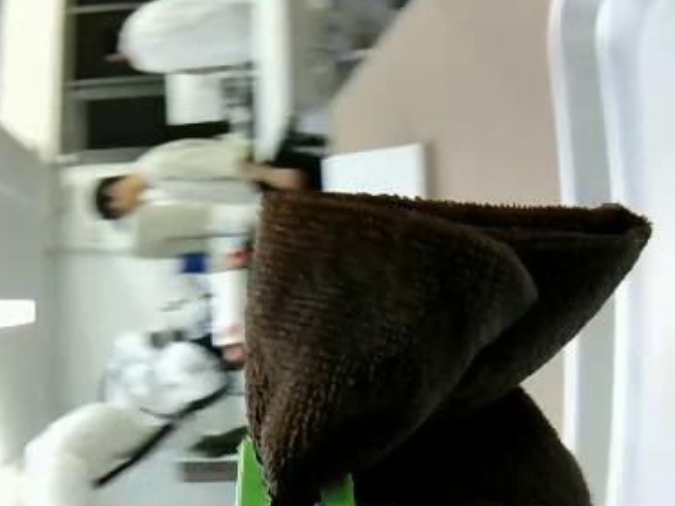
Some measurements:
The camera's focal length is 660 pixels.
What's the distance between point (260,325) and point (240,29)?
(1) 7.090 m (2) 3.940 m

(2)

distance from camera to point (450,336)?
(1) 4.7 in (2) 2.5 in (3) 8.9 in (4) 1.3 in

(1)

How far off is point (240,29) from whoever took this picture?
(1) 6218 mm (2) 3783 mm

(2)

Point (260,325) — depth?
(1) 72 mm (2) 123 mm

(2)

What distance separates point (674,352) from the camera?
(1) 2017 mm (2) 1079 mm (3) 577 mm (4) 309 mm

(4)

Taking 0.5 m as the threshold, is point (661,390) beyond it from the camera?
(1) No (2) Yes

(1)

